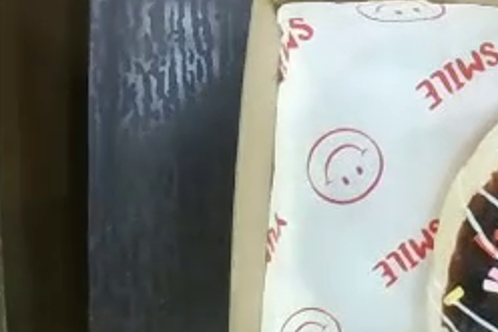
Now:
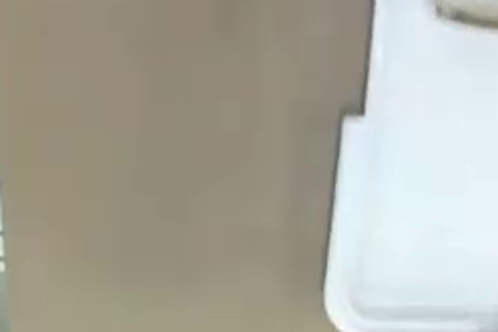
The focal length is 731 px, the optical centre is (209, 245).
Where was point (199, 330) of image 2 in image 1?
out of view
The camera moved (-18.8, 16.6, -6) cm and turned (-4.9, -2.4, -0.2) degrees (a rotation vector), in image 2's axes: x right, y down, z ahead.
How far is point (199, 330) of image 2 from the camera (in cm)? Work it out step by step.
Same point in image 1: out of view, so can't triangulate
Depth ≈ 59.8 cm
